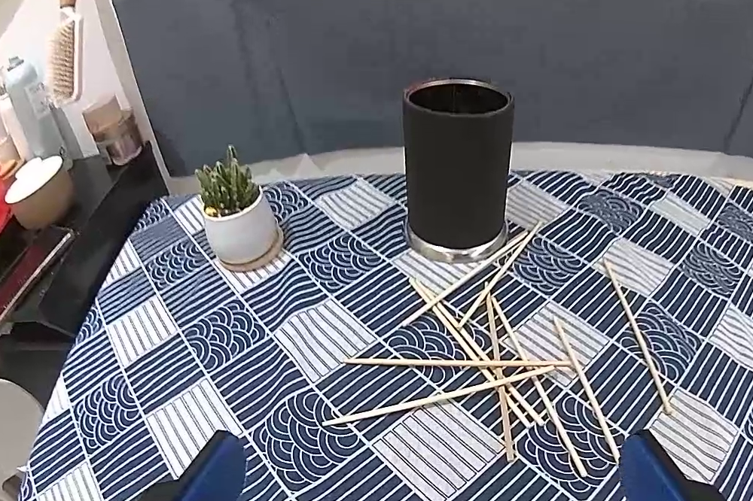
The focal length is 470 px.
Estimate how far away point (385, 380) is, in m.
0.38
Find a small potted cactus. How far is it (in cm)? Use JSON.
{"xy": [236, 214], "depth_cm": 44.7}
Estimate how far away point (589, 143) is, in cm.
64.4
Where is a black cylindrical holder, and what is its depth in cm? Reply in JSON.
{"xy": [458, 126], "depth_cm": 37.8}
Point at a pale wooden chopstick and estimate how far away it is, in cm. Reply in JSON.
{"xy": [667, 407], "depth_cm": 35.2}
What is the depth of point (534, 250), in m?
0.49
